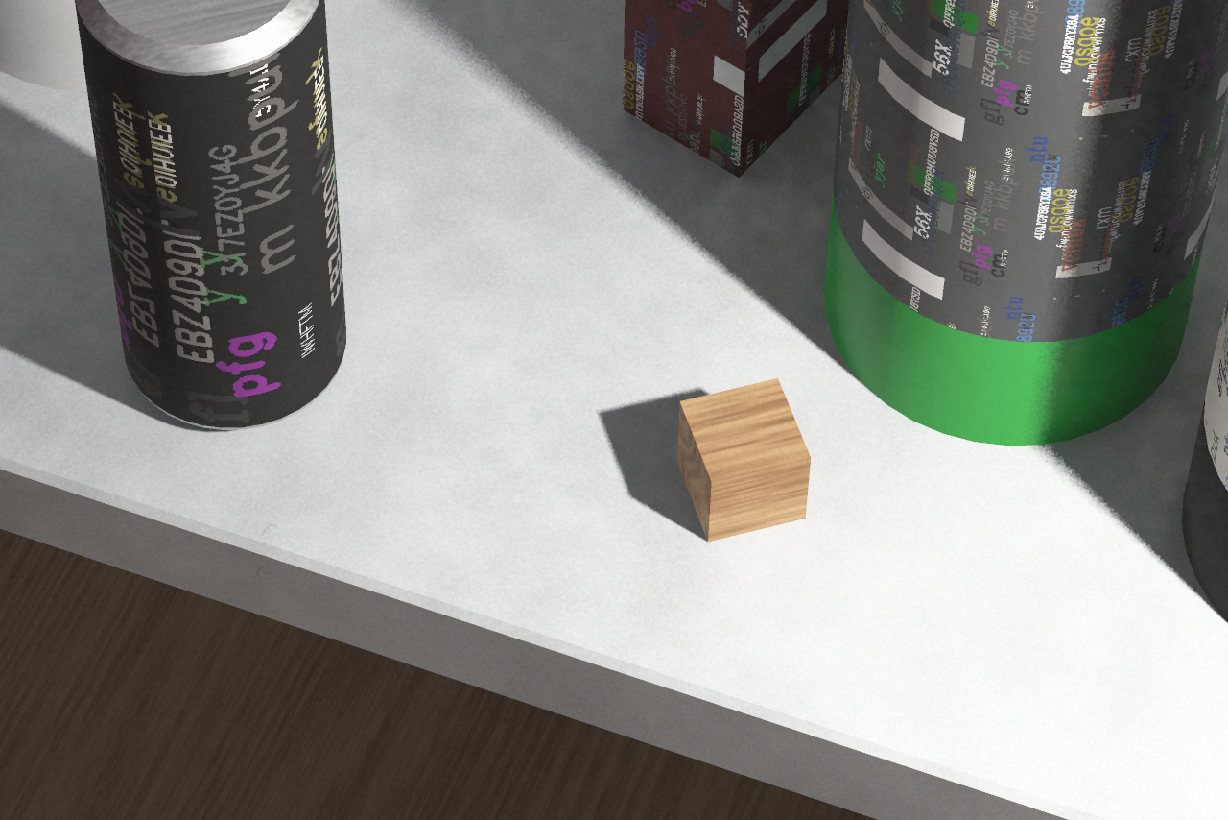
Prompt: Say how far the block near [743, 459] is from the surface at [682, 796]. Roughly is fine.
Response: Somewhere around 73 centimeters.

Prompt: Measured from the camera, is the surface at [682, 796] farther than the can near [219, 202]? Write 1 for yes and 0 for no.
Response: 1

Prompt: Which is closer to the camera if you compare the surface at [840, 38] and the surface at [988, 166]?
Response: The surface at [988, 166] is nearer the lens.

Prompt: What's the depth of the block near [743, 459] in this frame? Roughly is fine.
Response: Roughly 91 centimeters from the viewpoint.

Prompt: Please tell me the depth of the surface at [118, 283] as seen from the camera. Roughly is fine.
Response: Roughly 92 centimeters from the viewpoint.

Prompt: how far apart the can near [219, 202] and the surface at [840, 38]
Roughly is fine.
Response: It comes to 20 centimeters.

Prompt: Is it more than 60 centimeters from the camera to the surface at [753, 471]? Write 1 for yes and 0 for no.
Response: 1

